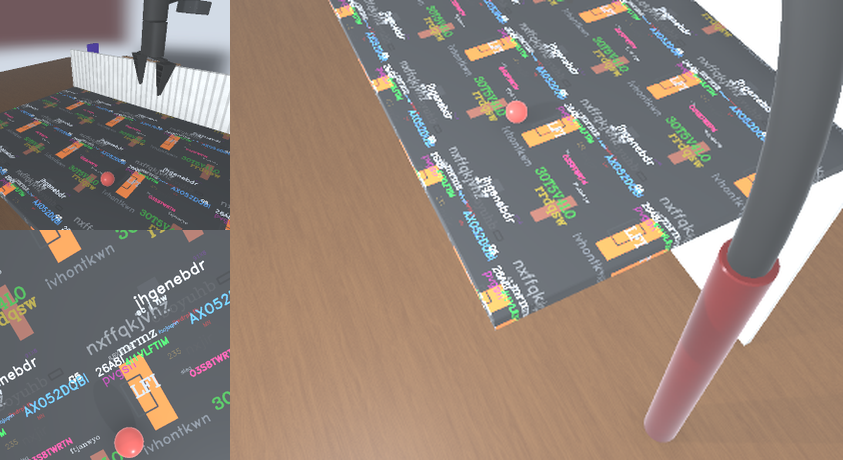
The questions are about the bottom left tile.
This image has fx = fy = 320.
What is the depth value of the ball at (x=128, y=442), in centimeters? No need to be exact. Around 42 centimeters.
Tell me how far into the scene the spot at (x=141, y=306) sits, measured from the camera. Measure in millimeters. Its depth is about 439 millimeters.
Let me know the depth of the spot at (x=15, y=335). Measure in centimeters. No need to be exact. About 47 centimeters.
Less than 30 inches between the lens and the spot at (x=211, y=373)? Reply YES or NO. YES
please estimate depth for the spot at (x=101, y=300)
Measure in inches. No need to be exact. 18 inches, roughly.
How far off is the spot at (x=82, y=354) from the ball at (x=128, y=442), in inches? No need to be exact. They're about 5 inches apart.
